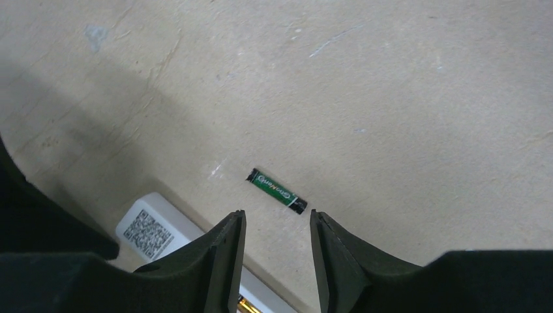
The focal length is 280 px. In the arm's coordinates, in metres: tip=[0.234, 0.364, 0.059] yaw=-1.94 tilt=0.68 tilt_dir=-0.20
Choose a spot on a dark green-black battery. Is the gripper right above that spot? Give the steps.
Dark green-black battery: pixel (276, 191)
Going straight down, the gripper lands at: (287, 190)
Gap right in the picture: about -0.007 m
Gap up in the picture: about -0.001 m
Picture right, in the arm's axes = (cos(yaw), sin(yaw)) = (cos(-1.94), sin(-1.94)) = (-0.361, -0.933)
Picture up, in the arm's axes = (-sin(yaw), cos(yaw)) = (0.933, -0.361)
Move = gap right * picture right + gap up * picture up = -0.007 * (-0.361, -0.933) + (-0.001) * (0.933, -0.361) = (0.002, 0.007) m
Target = tip + move = (0.234, 0.364) + (0.002, 0.007) = (0.236, 0.371) m
Length of the move = sqrt(0.002^2 + 0.007^2) = 0.007 m
Lined up (within 0.02 m)? 0.007 < 0.02, so yes
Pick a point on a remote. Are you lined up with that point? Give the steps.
Remote: pixel (153, 228)
Going straight down, the gripper lands at: (287, 190)
Gap right in the picture: about -0.087 m
Gap up in the picture: about -0.024 m
Picture right, in the arm's axes = (cos(yaw), sin(yaw)) = (cos(-1.94), sin(-1.94)) = (-0.361, -0.933)
Picture up, in the arm's axes = (-sin(yaw), cos(yaw)) = (0.933, -0.361)
Move = gap right * picture right + gap up * picture up = -0.087 * (-0.361, -0.933) + (-0.024) * (0.933, -0.361) = (0.009, 0.090) m
Target = tip + move = (0.234, 0.364) + (0.009, 0.090) = (0.243, 0.454) m
Length of the move = sqrt(0.009^2 + 0.090^2) = 0.090 m
Lined up (within 0.02 m)? 0.090 >= 0.02, so no
